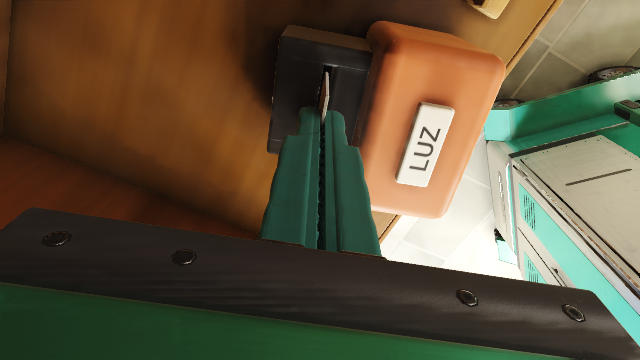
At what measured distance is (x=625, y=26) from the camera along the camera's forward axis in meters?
0.931

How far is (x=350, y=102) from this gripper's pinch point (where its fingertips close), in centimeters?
4.3

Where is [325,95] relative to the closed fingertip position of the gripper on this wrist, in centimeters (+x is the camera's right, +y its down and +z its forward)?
(0.3, -1.3, -2.6)

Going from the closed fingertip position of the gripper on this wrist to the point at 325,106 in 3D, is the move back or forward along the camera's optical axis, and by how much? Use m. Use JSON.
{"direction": "back", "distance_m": 0.024}

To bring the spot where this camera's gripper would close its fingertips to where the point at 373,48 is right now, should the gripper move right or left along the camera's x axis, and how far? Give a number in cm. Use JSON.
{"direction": "right", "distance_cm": 3.4}

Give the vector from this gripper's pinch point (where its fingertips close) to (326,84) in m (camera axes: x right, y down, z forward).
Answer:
(0.004, -0.023, -0.010)

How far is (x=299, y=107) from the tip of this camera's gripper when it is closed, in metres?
0.039

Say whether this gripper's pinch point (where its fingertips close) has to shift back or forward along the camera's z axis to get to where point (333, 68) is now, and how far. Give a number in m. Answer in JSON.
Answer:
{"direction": "forward", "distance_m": 0.032}

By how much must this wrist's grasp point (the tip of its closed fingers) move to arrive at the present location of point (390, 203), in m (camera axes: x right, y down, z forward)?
(0.046, 0.044, 0.027)

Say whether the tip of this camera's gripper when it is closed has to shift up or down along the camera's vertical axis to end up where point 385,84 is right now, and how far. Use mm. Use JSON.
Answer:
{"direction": "up", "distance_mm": 23}

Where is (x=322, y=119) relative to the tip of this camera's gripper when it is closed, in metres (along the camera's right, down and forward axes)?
(0.002, -0.002, -0.021)

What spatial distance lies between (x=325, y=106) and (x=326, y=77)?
0.118ft

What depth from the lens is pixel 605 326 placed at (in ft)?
0.250

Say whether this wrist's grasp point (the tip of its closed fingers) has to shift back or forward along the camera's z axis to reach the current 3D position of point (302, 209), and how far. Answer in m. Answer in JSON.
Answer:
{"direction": "back", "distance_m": 0.095}

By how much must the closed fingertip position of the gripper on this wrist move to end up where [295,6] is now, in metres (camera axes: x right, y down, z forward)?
(-0.017, -0.097, 0.057)

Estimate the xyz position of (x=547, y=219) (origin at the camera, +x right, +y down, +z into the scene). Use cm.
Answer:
(45.6, 7.9, 72.6)

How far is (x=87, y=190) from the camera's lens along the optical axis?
308 mm

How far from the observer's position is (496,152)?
0.959m
